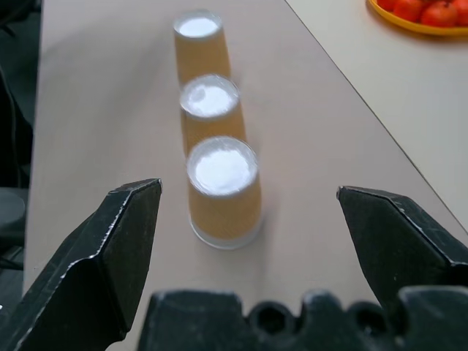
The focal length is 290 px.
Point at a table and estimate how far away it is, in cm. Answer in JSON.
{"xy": [110, 88], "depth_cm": 38.3}
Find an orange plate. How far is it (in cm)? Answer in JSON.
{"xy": [423, 28], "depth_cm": 39.5}
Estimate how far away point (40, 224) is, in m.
0.281
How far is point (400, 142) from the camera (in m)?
0.321
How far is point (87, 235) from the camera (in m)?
0.062
